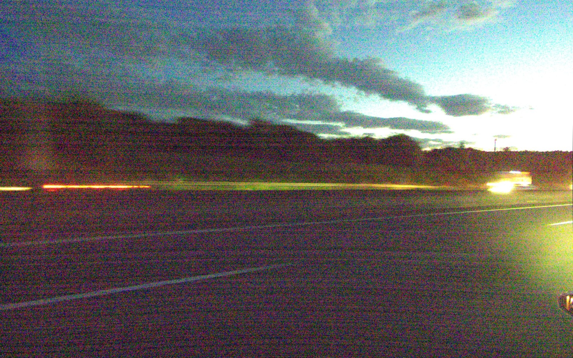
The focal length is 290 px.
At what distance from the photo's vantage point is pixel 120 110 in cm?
3899

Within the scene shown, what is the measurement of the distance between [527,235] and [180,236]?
968 cm

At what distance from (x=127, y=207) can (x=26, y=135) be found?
27697 mm

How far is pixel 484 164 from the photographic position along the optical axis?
221 ft

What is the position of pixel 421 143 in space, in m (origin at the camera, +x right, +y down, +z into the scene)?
(25.48, -7.03, 56.51)

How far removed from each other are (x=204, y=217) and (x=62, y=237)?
3.54 metres

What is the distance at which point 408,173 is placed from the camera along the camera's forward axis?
169 ft

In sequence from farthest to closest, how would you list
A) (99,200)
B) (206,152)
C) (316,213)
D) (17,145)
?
(206,152)
(17,145)
(316,213)
(99,200)

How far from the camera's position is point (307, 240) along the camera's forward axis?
6.96 metres

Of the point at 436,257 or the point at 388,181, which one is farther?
the point at 388,181

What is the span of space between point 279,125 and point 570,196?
35468mm

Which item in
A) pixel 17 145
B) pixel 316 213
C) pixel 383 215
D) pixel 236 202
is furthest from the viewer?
pixel 17 145

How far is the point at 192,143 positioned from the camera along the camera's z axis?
3916 cm

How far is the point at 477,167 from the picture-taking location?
67.6 m

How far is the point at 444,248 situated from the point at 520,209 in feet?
44.3

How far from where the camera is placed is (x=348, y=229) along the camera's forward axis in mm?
8766

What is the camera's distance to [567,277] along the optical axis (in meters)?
4.79

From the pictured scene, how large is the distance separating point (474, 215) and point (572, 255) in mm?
7070

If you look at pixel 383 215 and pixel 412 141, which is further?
pixel 412 141

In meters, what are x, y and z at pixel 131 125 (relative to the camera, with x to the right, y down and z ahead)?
(-17.93, -6.07, 33.41)

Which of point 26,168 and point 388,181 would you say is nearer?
point 26,168

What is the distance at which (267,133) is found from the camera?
44.7 m

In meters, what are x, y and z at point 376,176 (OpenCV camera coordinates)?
(13.80, -0.77, 46.33)
